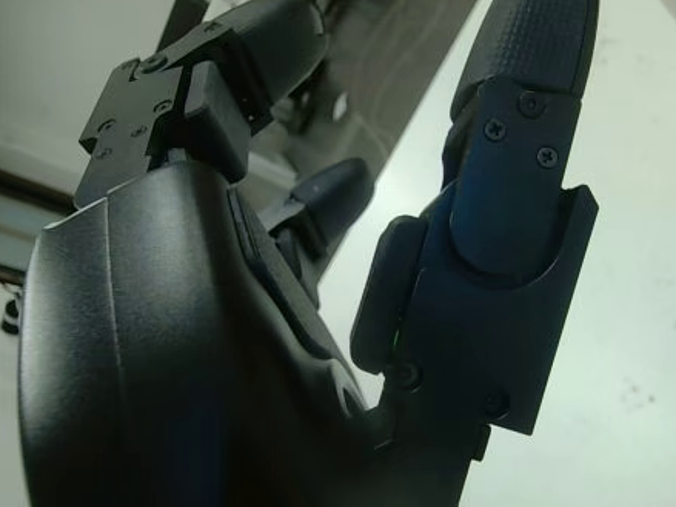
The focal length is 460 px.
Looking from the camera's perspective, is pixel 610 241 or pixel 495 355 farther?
pixel 610 241

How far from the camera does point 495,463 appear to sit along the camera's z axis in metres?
0.229

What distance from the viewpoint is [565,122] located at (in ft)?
0.244

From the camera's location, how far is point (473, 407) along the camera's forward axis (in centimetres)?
7.1

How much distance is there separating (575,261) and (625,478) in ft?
0.517

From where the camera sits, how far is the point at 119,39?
9.230 ft

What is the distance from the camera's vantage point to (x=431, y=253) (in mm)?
76

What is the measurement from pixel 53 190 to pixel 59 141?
0.325 m

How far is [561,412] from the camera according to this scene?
0.207m

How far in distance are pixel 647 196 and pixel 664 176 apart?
0.036ft

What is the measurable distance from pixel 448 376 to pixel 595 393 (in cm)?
16.5

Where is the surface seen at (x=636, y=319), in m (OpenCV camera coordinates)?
(0.133, 0.029, 0.193)

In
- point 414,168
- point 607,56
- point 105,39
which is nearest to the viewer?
point 607,56

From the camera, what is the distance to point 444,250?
0.075 metres

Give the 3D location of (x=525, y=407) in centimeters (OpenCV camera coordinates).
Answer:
(3.0, 2.5, 7.1)

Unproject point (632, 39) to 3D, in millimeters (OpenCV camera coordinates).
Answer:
(165, -120, 251)

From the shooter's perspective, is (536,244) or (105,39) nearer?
(536,244)

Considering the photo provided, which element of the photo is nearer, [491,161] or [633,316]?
[491,161]

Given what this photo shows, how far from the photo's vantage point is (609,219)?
0.223 meters

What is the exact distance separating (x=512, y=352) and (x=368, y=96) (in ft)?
6.551

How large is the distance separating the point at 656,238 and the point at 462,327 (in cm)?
17.9

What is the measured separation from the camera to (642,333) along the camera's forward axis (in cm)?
18.9

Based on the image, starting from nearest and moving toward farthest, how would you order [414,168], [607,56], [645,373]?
[645,373], [607,56], [414,168]
